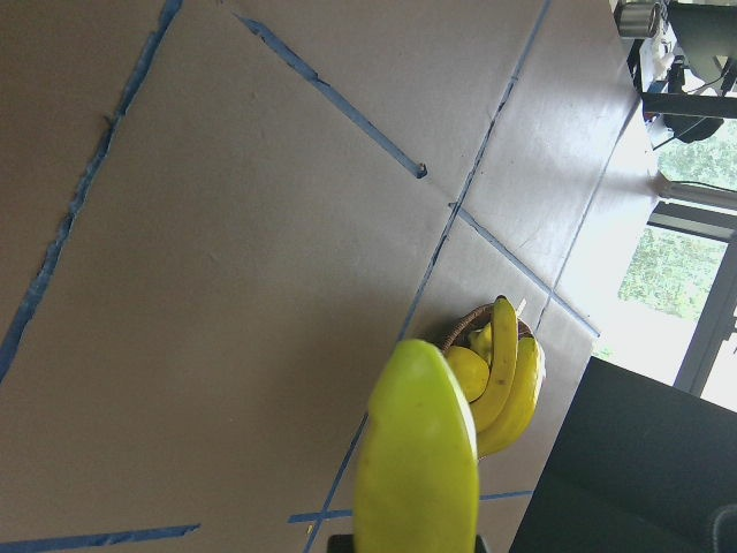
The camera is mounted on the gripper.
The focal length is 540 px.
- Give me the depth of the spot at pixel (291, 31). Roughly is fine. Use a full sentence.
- The camera's distance to the spot at pixel (291, 31) comes out to 40 cm.
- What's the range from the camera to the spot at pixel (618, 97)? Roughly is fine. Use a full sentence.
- The spot at pixel (618, 97) lies at roughly 92 cm from the camera.
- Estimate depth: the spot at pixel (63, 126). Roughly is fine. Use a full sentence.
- The distance between the lens and the spot at pixel (63, 126) is 31 cm.
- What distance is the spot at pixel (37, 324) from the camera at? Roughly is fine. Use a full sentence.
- Looking through the camera, the spot at pixel (37, 324) is about 33 cm away.
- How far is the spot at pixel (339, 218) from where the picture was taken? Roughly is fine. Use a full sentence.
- Measured from the camera, the spot at pixel (339, 218) is 50 cm away.
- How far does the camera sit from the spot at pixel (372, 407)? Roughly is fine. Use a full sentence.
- From where the picture was taken, the spot at pixel (372, 407) is about 17 cm away.
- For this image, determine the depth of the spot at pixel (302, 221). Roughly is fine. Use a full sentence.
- The estimated depth of the spot at pixel (302, 221) from the camera is 47 cm.
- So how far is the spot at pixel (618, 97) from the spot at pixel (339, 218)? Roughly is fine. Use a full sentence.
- Taking depth into account, the spot at pixel (618, 97) and the spot at pixel (339, 218) are 68 cm apart.
